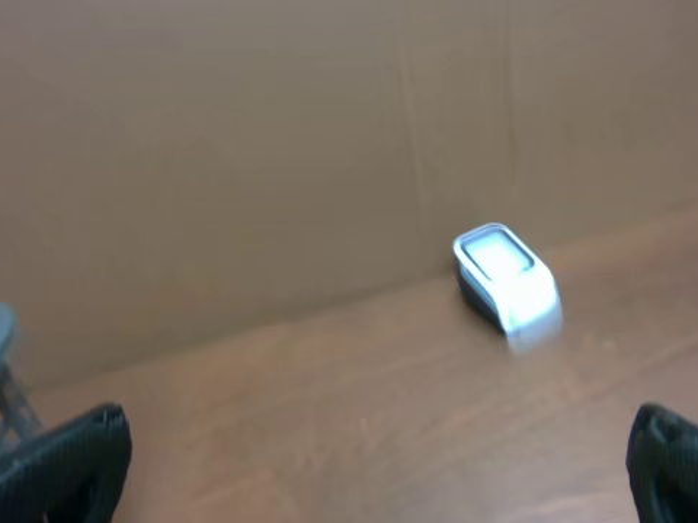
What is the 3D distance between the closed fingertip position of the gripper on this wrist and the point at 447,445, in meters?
0.434

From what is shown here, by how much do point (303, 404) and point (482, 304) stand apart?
0.857ft

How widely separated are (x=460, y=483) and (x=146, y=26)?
56.7 cm

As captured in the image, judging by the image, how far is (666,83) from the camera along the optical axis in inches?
24.72

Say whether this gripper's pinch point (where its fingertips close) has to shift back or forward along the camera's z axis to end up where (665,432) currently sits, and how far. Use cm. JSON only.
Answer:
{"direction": "back", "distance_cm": 1.8}

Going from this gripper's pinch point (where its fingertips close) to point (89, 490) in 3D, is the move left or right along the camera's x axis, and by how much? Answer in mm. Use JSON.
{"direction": "left", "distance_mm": 50}

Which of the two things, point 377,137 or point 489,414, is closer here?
point 489,414

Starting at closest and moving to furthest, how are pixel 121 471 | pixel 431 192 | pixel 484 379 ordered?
pixel 121 471
pixel 484 379
pixel 431 192

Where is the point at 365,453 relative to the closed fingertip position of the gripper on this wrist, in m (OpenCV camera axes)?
(0.014, 0.171, 0.404)

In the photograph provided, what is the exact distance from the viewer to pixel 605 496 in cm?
40.6

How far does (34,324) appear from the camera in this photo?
0.661 metres

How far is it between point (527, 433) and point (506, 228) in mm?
277

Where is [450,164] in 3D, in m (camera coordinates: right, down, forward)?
(0.138, -0.132, 0.638)

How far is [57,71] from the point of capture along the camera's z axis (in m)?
0.517

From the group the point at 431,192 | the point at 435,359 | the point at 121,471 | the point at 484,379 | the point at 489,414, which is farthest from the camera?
the point at 431,192

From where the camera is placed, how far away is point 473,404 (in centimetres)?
52.1

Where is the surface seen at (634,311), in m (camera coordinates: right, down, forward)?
(0.365, 0.064, 0.582)

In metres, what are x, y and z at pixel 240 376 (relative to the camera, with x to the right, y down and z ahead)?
(-0.145, 0.156, 0.644)

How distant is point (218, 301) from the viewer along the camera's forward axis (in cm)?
68.7

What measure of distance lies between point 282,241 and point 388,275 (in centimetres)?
16.7

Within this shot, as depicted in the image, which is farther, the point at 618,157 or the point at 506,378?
the point at 618,157

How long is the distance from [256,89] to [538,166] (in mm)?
397

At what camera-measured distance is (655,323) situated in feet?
1.833

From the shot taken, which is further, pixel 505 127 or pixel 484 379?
pixel 505 127

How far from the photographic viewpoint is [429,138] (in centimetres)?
61.5

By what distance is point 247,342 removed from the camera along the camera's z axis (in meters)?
0.704

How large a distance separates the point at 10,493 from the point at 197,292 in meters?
0.629
